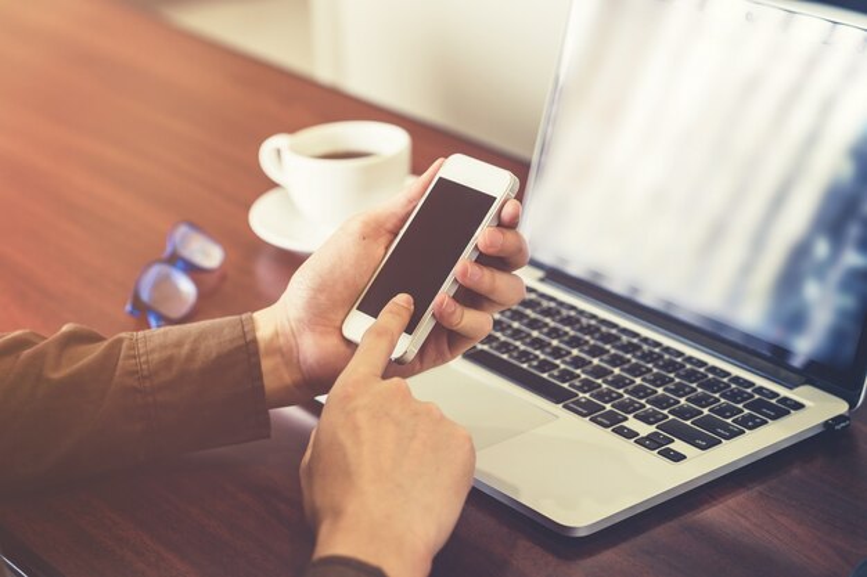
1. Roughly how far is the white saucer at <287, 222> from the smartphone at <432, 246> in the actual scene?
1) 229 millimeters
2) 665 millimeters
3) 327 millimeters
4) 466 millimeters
1) 229 millimeters
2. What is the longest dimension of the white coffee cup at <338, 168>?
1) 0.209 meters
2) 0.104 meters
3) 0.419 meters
2) 0.104 meters
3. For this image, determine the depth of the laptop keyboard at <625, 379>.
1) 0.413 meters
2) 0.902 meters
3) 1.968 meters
2) 0.902 meters
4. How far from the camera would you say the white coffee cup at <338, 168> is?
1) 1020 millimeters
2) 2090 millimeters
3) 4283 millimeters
1) 1020 millimeters
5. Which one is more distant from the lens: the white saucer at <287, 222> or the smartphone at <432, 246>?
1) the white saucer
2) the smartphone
1) the white saucer
